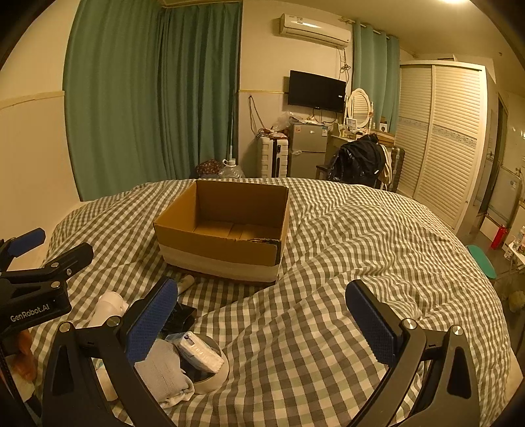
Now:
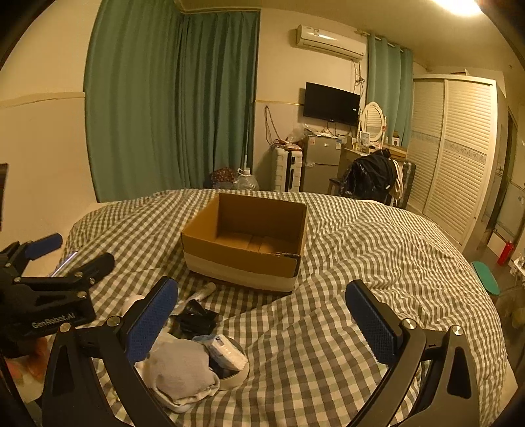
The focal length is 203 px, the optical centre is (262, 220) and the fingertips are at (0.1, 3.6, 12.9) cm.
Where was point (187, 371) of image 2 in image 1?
[156, 374]
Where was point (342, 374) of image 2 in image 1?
[332, 378]
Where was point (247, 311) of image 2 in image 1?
[227, 305]
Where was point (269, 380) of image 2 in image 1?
[249, 384]
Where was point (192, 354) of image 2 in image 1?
[160, 354]
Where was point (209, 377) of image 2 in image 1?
[181, 380]
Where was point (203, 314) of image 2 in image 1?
[179, 310]
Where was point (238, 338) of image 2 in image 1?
[217, 335]
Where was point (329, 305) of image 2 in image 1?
[316, 295]
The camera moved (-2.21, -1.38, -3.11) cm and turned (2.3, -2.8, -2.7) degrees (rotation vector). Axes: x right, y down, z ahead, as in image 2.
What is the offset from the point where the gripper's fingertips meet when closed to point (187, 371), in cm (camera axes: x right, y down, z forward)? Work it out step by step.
Same point in image 1: (156, 374)
Lens distortion: too large to triangulate
Depth by eye ≈ 16.0 cm
Right of the camera ≈ -7.9 cm
Down from the camera ≈ 16.1 cm
Offset = (right, down, depth) - fingertips = (-7.9, 16.1, 16.0) - (0.1, 3.6, 12.9) = (-8.0, 12.5, 3.1) cm
Between the fingers? no
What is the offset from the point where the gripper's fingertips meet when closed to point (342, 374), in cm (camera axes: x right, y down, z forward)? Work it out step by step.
Same point in image 1: (332, 378)
Lens distortion: too large to triangulate
Depth by eye ≈ 15.2 cm
Right of the camera ≈ 8.3 cm
Down from the camera ≈ 16.0 cm
Offset = (right, down, depth) - fingertips = (8.3, 16.0, 15.2) - (0.1, 3.6, 12.9) = (8.2, 12.4, 2.3) cm
Between the fingers? no
